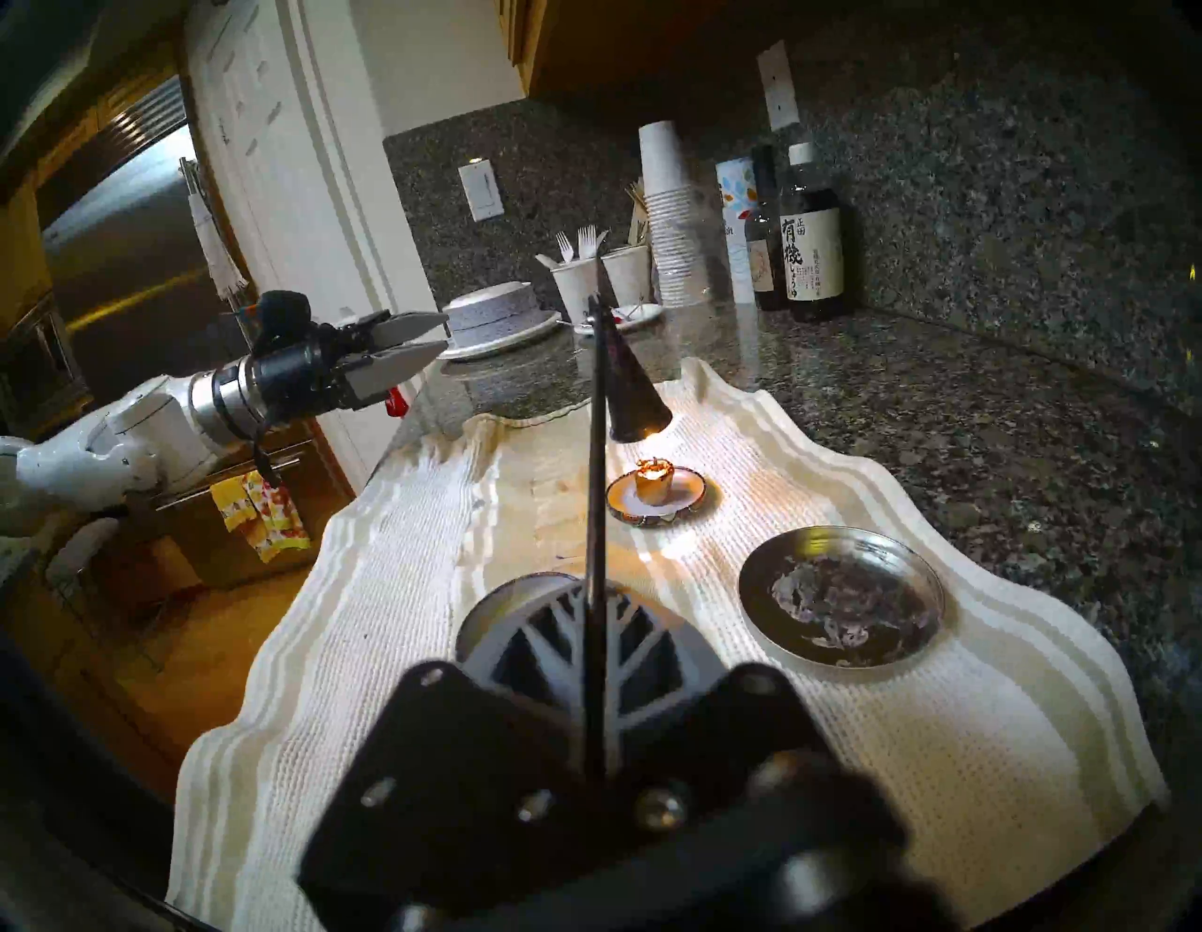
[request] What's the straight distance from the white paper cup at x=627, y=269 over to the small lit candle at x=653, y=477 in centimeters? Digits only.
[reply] 68.5
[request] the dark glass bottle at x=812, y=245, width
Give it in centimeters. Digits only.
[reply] 6.8
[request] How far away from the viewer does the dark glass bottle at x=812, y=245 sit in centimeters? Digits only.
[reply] 49.4
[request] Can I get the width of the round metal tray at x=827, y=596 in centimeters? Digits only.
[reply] 8.3
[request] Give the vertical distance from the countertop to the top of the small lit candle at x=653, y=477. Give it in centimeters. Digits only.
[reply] 3.2
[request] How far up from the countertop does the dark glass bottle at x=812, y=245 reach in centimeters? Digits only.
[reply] 18.0
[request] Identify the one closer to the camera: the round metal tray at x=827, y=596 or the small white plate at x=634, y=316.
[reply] round metal tray
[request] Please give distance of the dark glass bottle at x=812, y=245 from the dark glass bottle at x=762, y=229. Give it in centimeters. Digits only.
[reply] 11.4
